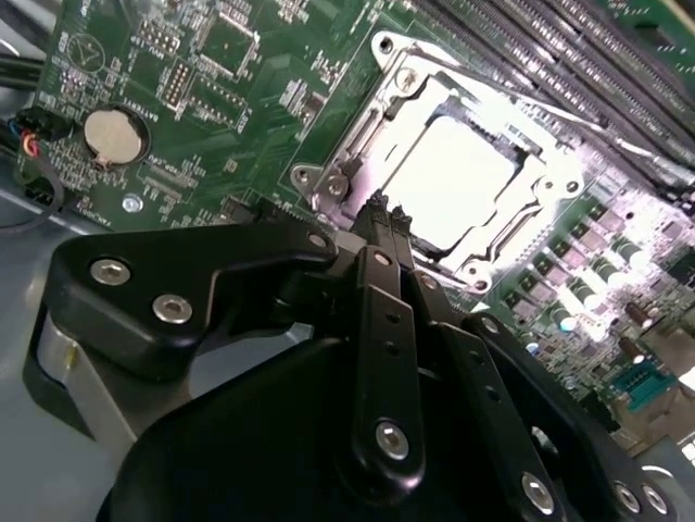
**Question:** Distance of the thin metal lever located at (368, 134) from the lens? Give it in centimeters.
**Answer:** 15.7 centimeters

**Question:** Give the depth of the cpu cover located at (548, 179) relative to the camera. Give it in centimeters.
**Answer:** 16.7 centimeters

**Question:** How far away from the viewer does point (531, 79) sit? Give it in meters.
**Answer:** 0.153 meters

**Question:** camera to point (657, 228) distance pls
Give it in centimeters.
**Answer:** 18.5 centimeters

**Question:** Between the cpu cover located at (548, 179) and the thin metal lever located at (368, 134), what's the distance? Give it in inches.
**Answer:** 2.9 inches

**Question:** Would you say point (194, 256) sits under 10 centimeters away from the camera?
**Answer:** yep

